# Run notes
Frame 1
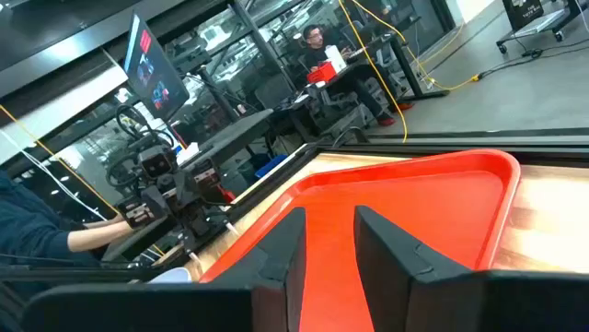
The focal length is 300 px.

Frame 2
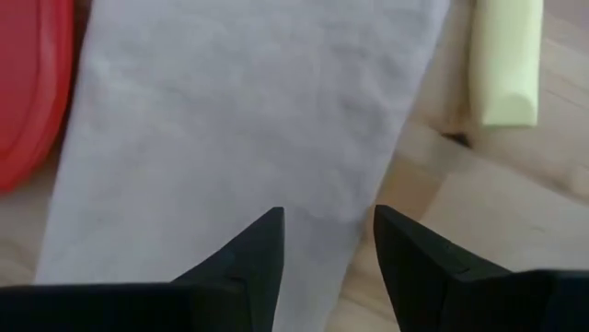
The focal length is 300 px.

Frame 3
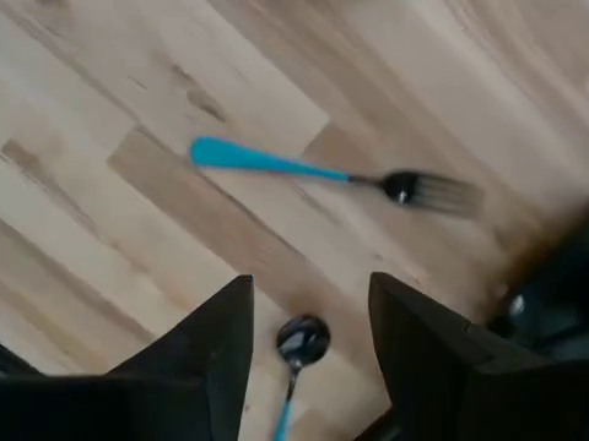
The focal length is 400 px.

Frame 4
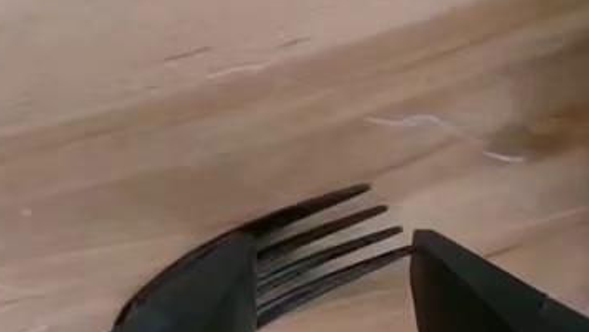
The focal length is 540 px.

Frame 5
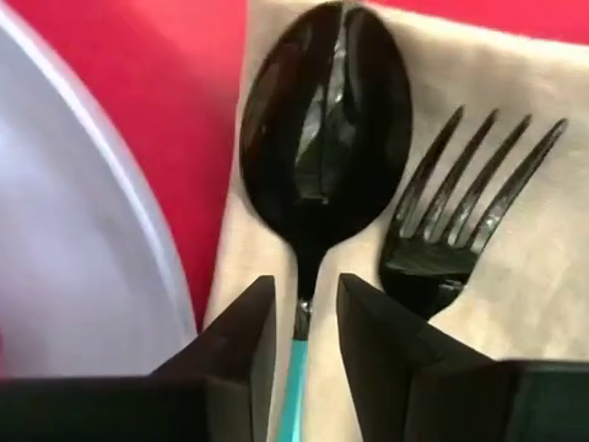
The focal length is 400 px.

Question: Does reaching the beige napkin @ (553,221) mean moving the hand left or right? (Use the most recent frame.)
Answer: right

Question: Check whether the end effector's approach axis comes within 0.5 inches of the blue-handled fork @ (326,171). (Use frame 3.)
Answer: No

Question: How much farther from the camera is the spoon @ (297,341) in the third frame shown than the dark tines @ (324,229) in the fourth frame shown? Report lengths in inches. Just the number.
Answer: 8

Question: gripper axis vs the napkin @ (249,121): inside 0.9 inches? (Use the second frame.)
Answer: No

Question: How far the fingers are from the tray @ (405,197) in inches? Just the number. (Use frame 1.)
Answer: 14

